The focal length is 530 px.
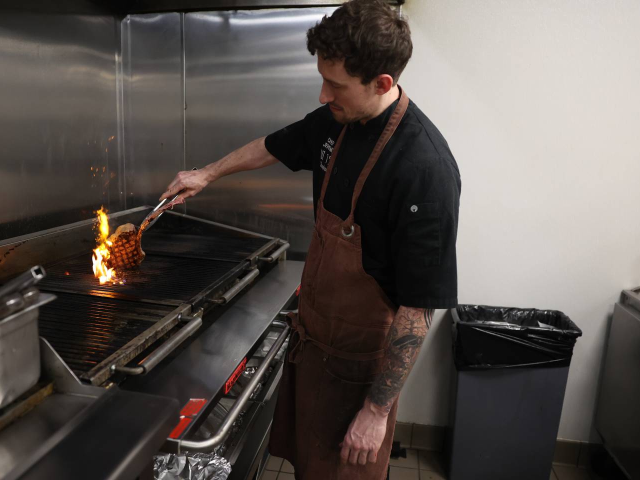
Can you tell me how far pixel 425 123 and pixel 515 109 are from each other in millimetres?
1009

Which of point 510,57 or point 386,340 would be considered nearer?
point 386,340

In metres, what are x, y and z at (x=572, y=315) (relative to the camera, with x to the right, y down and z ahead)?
(1.05, 0.32, 2.23)

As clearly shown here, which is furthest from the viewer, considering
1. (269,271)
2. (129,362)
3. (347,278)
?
(269,271)

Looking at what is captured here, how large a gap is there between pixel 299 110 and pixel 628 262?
1474 millimetres

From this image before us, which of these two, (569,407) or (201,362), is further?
(569,407)

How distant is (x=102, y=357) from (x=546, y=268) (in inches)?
71.3

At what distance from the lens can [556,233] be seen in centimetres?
218

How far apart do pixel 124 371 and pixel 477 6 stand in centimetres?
181

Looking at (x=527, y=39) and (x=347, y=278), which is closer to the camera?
(x=347, y=278)

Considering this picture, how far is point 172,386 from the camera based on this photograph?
108 centimetres

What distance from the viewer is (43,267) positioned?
161cm

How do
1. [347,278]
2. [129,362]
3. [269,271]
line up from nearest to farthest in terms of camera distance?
[129,362], [347,278], [269,271]

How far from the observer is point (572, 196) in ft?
7.03

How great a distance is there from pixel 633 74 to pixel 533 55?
370 millimetres

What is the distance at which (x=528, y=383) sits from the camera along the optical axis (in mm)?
2086

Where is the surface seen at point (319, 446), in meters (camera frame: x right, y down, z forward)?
(0.00, 0.53, 1.37)

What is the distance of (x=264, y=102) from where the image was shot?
2.27 metres

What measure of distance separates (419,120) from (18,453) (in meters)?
1.02

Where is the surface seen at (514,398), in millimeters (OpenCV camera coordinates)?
(764, 623, 2103)

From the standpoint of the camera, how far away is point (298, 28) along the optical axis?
2177 millimetres

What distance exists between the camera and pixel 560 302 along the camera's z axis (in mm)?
2232

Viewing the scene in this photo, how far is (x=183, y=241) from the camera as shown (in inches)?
81.3
